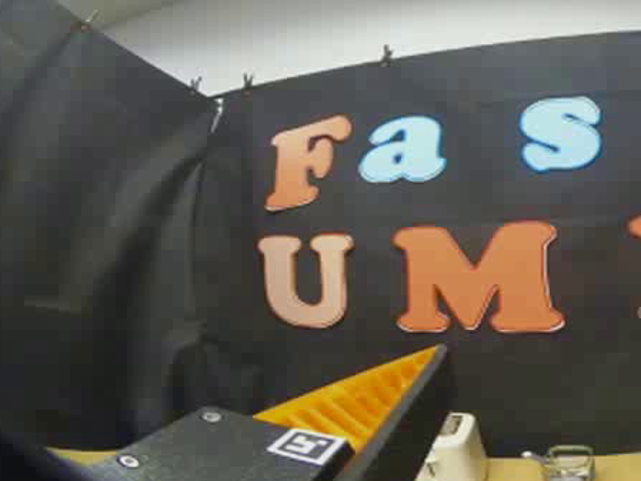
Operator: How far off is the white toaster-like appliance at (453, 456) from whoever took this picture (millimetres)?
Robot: 789
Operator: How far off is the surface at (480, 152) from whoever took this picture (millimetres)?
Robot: 1110
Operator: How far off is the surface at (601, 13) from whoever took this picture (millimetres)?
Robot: 1368
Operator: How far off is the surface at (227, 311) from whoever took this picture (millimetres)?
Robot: 1393
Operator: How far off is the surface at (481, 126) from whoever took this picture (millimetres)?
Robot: 1125
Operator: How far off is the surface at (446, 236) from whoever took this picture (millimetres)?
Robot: 1109
